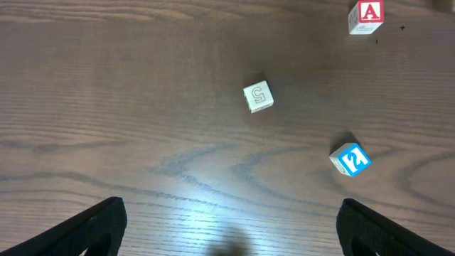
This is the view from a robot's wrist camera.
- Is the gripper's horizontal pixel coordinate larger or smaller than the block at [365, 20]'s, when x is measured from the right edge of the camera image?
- larger
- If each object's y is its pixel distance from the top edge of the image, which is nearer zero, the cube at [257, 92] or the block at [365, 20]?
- the block
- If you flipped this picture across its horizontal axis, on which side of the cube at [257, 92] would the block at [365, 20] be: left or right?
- right
